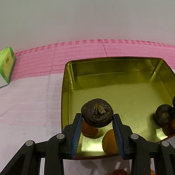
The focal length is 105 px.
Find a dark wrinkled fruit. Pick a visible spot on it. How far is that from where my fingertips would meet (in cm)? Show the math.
Where the fingertips would meet: pixel (96, 116), depth: about 13.1 cm
Dark wrinkled fruit: pixel (97, 114), depth: about 11.0 cm
Forward = object depth - fingertip depth = 11.0 - 13.1 = -2.1 cm
Right of the fingertips: about 0.1 cm
Down from the fingertips: about -0.7 cm
Total distance = sqrt(forward^2 + right^2 + down^2) = sqrt((-2.1)^2 + 0.1^2 + (-0.7)^2) = 2.2 cm
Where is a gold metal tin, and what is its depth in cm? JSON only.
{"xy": [113, 79], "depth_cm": 23.9}
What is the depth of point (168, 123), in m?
0.15
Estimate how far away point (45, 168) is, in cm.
4.3
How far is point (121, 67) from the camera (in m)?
0.24
